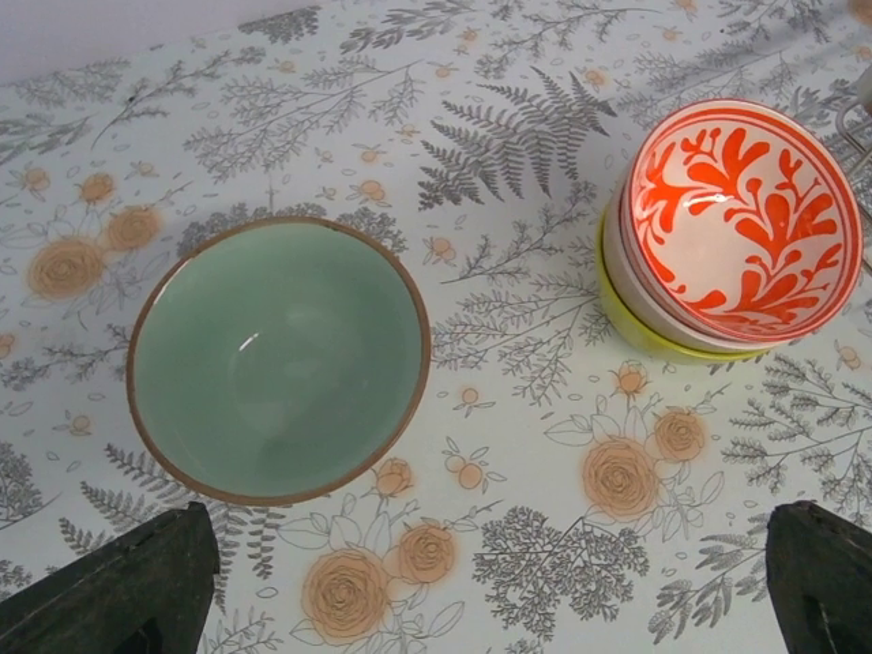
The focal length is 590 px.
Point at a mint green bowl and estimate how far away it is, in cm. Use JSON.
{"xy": [279, 361], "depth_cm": 27.3}
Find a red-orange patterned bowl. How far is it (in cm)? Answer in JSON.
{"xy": [744, 232], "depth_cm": 30.8}
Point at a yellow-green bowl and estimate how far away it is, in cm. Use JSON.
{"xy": [632, 330], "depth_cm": 29.7}
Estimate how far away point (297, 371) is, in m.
0.274
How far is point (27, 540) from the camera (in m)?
0.273
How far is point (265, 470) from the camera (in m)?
0.239
